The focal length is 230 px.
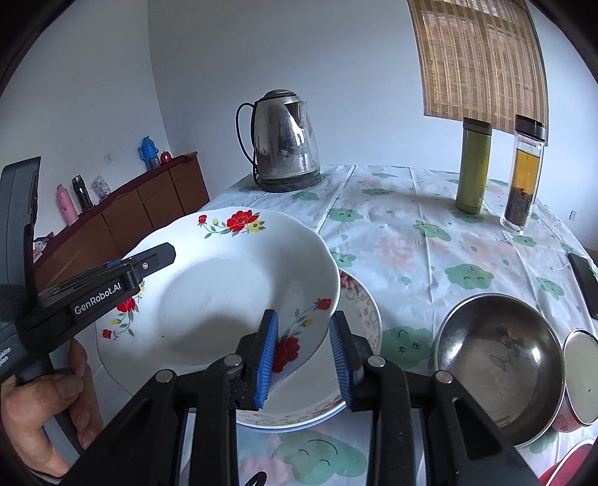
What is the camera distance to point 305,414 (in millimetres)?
128

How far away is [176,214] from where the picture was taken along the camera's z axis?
6.496ft

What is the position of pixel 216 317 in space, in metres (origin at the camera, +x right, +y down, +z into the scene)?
(-0.061, 0.043, 0.154)

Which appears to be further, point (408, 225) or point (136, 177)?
point (136, 177)

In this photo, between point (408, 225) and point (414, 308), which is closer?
point (414, 308)

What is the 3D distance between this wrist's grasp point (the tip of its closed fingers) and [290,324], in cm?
0.8

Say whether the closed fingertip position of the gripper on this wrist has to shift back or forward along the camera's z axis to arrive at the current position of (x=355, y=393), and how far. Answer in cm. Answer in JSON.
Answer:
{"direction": "back", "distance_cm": 6.4}

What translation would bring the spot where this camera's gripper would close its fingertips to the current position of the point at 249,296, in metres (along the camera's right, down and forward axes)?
(-0.039, -0.008, 0.035)

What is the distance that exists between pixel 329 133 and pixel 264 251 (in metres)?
1.696

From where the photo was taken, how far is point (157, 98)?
173.7 cm

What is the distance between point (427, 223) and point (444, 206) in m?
0.097

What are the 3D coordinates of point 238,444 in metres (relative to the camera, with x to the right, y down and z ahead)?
(-0.049, 0.146, 0.130)

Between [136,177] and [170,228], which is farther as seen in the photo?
[136,177]

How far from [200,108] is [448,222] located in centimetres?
231.8

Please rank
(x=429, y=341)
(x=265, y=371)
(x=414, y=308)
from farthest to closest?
(x=414, y=308) > (x=429, y=341) > (x=265, y=371)

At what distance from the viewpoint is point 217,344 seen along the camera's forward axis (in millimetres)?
141

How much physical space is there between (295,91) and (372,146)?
28.75 inches

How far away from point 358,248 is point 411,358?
17.2cm

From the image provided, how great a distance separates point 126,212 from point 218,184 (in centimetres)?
104.8

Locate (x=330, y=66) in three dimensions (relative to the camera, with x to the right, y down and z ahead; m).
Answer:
(0.206, -1.375, 1.220)

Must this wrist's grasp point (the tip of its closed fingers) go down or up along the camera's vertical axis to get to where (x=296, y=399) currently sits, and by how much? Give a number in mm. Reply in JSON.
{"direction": "down", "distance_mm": 72}

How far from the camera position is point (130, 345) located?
0.113 metres

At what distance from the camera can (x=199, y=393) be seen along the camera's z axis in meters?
0.057

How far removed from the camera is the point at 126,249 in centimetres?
149.4

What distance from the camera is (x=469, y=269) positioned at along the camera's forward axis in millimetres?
243

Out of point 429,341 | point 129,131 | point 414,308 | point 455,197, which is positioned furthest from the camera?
point 129,131

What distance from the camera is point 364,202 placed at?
0.423 meters
